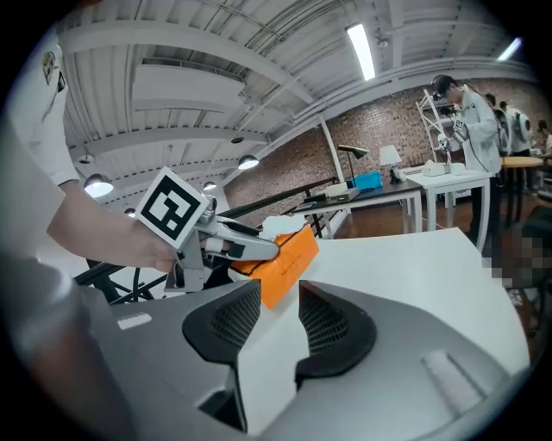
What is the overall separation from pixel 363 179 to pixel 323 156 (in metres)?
1.934

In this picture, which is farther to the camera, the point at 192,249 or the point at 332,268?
the point at 332,268

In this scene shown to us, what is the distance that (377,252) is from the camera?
26.2 centimetres

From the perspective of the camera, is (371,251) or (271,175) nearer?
(371,251)

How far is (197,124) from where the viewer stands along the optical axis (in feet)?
5.896

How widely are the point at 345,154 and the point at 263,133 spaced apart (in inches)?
79.79

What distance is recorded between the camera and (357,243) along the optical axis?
328 millimetres

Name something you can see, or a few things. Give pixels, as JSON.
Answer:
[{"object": "pack", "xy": [290, 257]}]

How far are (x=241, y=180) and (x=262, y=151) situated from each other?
1387 mm

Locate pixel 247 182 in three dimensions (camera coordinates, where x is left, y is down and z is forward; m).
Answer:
(0.974, -1.199, 4.112)

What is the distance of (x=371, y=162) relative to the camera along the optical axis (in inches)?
83.78

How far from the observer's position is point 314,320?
8.2 cm

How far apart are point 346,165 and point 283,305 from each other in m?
2.950

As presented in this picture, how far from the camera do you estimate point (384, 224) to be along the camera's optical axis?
1.630 metres

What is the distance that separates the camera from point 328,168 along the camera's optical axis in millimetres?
2707

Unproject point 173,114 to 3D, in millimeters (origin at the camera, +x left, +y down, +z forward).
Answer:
(1542, -1570, 1318)

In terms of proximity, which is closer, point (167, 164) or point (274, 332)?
point (274, 332)

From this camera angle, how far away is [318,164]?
2.792 meters
